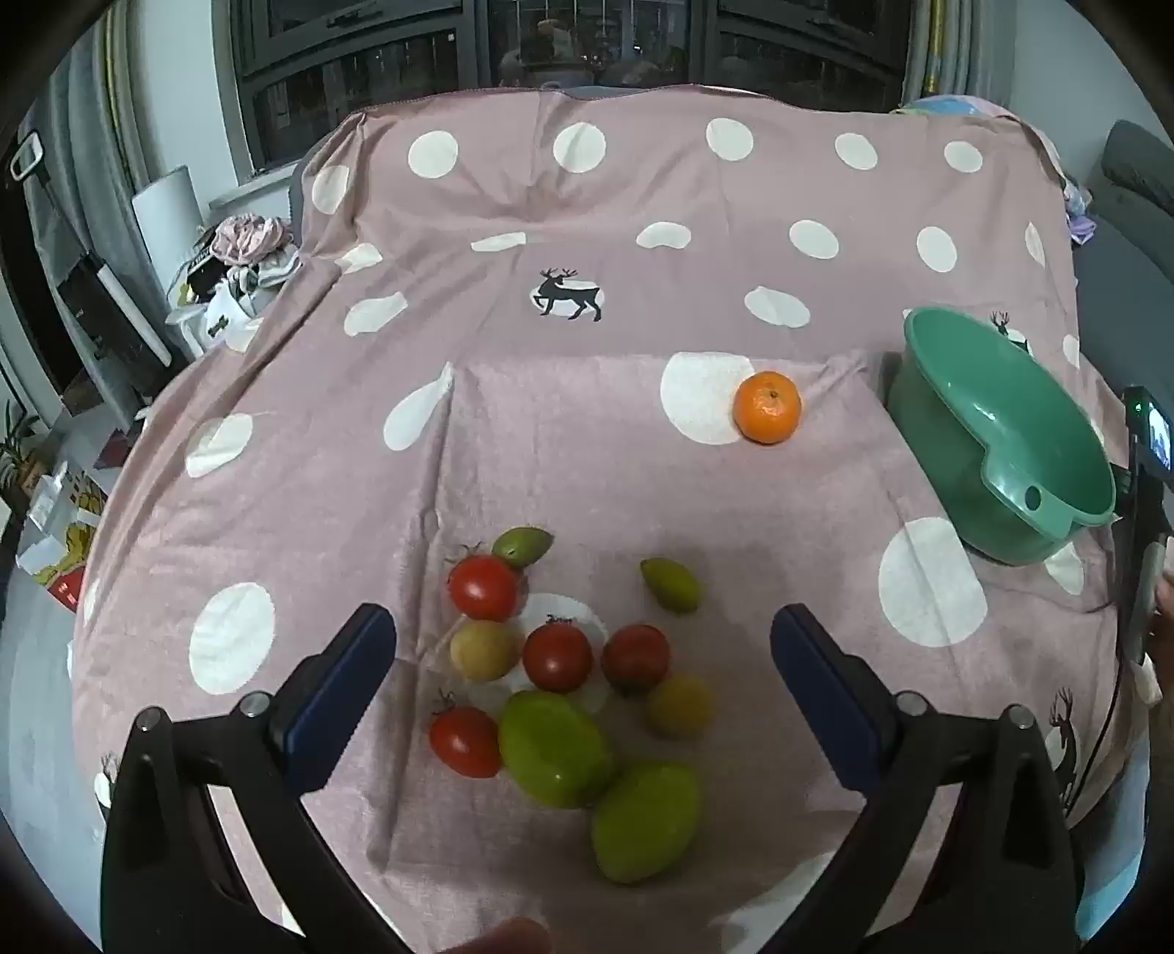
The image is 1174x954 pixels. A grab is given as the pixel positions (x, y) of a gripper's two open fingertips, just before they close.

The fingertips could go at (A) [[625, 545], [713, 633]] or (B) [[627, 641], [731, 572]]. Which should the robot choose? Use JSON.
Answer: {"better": "A", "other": "blocked"}

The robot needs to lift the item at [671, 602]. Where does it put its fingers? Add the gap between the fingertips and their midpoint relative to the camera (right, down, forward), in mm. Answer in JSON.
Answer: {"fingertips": [[635, 611], [698, 567]], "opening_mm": 39, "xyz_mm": [38, 51, 207]}

